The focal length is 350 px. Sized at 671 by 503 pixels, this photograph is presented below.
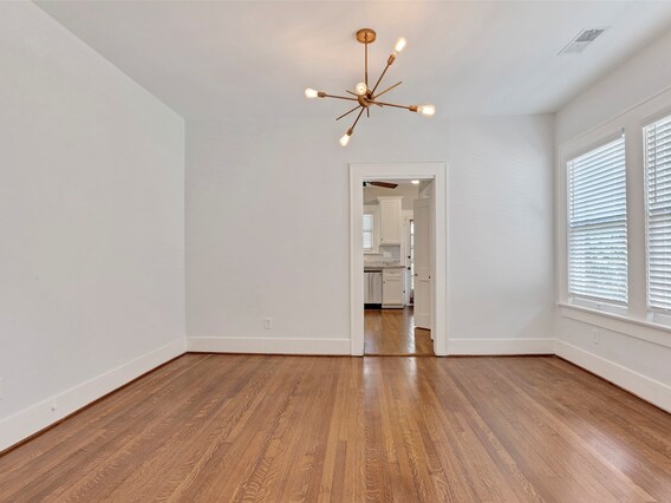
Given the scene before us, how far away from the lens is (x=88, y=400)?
8.99ft

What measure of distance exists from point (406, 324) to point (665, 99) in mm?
4285

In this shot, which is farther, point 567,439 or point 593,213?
point 593,213

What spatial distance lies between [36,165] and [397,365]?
136 inches

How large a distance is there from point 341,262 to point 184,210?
2004 millimetres

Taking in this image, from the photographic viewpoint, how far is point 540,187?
3978 millimetres

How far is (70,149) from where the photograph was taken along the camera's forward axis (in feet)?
8.56

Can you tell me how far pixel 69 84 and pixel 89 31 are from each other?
41cm

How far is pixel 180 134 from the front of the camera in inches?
164

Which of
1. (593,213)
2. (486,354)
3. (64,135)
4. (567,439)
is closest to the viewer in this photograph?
(567,439)

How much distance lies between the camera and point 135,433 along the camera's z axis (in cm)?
232

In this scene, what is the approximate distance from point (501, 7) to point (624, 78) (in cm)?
154

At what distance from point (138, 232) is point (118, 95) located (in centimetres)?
124

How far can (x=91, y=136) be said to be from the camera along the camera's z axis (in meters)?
2.82

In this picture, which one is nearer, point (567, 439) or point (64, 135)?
point (567, 439)

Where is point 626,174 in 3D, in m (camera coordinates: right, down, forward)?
(2.48, -0.66, 2.91)

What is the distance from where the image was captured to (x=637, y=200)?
2.80m

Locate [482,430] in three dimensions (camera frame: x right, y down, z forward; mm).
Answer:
(975, 1185, 2284)

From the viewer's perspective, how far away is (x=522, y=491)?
168 centimetres

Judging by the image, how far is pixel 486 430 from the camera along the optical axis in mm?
2283

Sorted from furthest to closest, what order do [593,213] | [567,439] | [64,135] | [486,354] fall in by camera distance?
[486,354], [593,213], [64,135], [567,439]

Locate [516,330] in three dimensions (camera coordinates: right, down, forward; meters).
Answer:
(2.11, 0.91, 4.00)

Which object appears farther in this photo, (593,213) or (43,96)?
(593,213)
